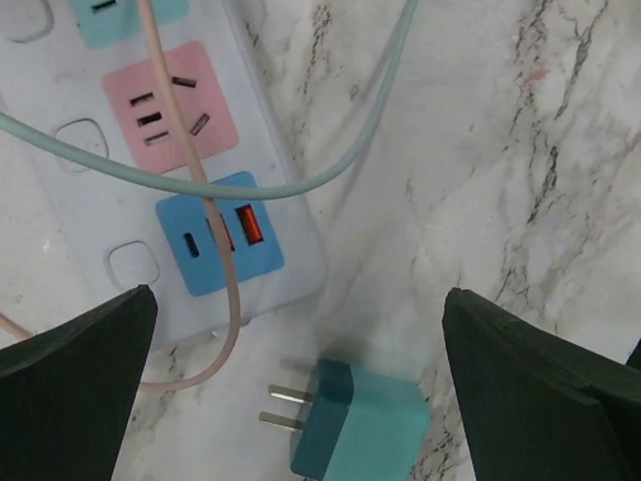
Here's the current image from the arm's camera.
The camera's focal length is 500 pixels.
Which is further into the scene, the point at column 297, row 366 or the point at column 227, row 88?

point at column 297, row 366

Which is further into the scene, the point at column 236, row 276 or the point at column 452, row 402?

point at column 452, row 402

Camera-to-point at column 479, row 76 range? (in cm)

18.3

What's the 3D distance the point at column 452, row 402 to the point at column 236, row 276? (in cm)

11.1

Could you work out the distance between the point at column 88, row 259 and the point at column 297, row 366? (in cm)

9.1

